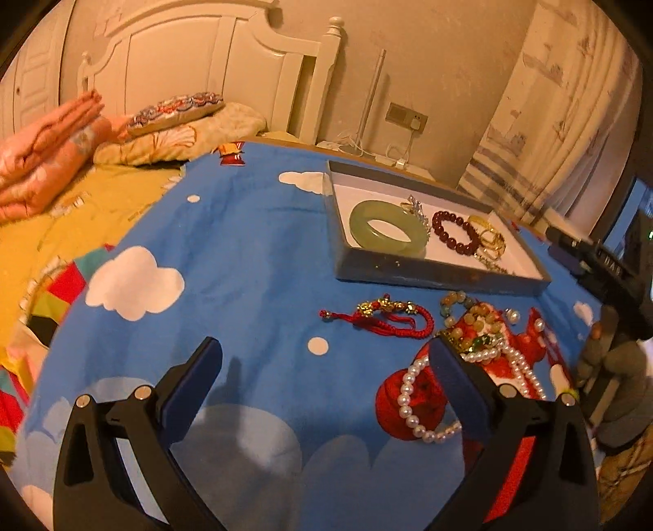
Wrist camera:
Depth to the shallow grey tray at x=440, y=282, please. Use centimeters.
20

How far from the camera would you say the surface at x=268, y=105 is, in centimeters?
87

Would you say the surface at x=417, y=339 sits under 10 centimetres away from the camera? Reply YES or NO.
NO.

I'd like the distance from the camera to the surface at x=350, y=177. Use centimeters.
30

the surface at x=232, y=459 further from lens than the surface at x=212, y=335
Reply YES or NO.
NO.

